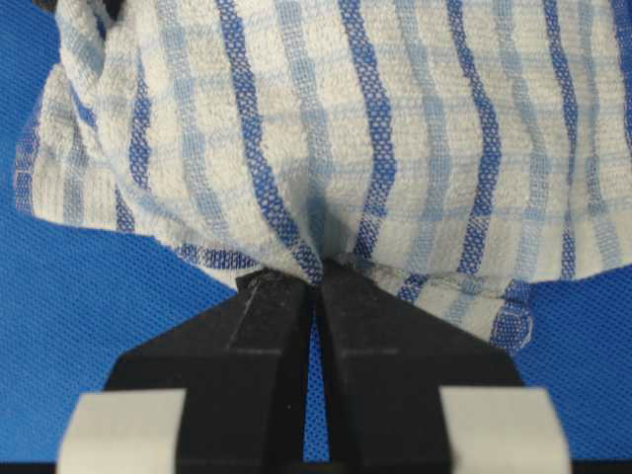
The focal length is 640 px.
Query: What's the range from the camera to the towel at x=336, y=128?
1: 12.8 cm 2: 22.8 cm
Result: 1
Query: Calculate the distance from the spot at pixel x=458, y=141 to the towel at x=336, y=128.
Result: 2.6 cm
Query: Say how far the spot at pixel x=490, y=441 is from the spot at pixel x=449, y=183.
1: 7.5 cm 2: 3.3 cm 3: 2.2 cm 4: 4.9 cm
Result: 1
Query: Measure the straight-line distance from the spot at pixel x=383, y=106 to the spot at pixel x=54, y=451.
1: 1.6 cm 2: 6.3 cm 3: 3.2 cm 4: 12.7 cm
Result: 4
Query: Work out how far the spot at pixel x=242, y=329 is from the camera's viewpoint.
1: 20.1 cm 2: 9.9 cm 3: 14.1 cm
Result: 2
